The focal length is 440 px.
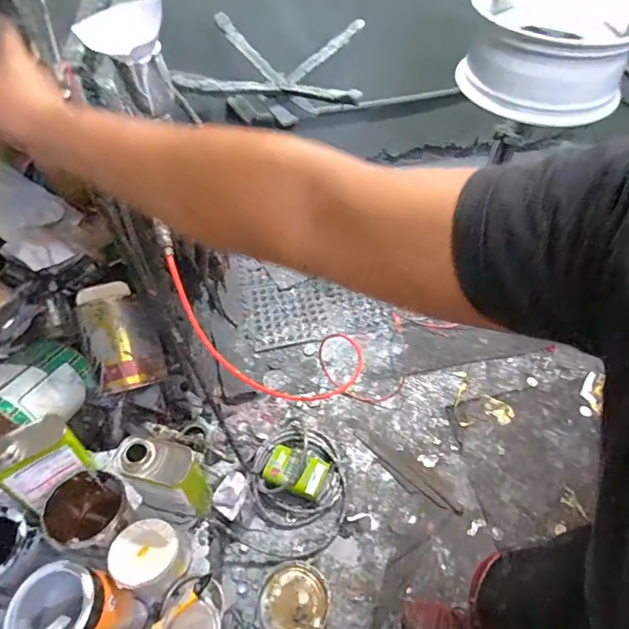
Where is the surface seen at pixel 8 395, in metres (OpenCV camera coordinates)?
(-0.550, 0.147, 0.836)

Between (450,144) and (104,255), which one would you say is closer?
(104,255)

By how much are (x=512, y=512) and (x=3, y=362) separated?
140.8 cm

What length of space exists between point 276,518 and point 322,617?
1.188 feet

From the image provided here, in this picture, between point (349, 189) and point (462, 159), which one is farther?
point (462, 159)

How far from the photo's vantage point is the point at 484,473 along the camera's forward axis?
141.2 cm

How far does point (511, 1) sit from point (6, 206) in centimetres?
140.4

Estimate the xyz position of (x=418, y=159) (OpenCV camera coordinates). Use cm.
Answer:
(59.0, -86.8, 247.4)

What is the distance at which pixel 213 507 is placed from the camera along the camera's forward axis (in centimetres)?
128.4

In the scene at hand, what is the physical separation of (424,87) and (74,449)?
2177mm

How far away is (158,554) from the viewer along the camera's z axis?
0.670 meters

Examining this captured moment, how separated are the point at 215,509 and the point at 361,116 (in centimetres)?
188.7

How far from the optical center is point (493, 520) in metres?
1.330

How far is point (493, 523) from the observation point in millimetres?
1324

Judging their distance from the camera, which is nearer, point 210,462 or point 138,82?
point 138,82

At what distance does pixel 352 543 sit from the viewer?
129.7 centimetres

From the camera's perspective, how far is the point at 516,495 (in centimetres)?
136.7

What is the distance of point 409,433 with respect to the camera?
1.517 m

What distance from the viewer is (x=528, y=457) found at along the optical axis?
57.21 inches

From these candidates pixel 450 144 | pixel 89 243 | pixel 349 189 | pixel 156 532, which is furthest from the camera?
pixel 450 144

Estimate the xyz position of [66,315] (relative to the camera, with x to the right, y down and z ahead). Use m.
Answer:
(-0.545, 0.004, 1.021)

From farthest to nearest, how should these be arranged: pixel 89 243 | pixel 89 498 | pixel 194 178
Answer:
pixel 89 243 > pixel 89 498 > pixel 194 178

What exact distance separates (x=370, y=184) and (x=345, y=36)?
1628 mm
